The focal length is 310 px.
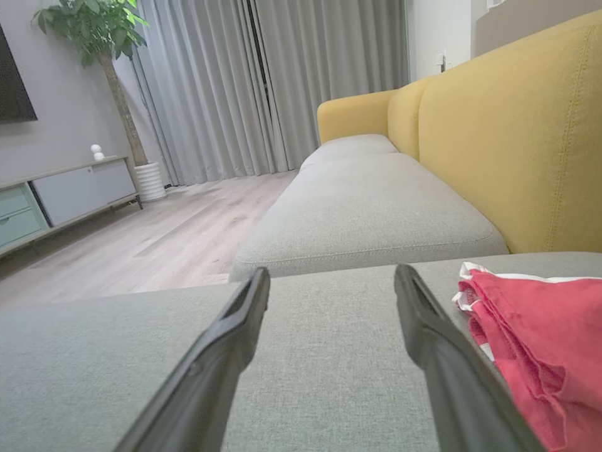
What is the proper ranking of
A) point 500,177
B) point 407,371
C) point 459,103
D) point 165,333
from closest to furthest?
point 407,371 < point 165,333 < point 500,177 < point 459,103

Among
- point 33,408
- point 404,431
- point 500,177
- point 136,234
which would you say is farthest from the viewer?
point 136,234

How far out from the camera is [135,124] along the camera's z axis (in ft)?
11.423

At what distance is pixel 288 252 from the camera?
60.6 centimetres

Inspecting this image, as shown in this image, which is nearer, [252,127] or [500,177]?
[500,177]

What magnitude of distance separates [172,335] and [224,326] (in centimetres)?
29.3

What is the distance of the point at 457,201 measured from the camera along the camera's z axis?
2.241 feet

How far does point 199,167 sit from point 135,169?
91.4 centimetres

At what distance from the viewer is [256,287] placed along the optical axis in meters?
0.098

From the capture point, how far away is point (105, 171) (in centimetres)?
263.4

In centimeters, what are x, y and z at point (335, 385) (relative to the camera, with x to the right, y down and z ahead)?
(2.6, 12.4, 22.8)

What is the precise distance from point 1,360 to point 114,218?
2.826m

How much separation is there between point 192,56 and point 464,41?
9.621 ft

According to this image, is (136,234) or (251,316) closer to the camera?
(251,316)

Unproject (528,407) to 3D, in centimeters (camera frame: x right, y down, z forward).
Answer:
(13.7, 10.9, 16.3)

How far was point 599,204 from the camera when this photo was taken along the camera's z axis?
432mm

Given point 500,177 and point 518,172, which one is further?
point 500,177

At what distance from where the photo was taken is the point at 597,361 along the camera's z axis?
0.168 m

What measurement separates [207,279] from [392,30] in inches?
124.05

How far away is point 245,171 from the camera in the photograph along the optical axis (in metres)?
3.861

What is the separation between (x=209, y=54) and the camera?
11.525 ft

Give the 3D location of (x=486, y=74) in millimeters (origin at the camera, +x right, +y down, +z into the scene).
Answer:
(425, -348, 692)

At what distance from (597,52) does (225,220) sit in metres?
2.006
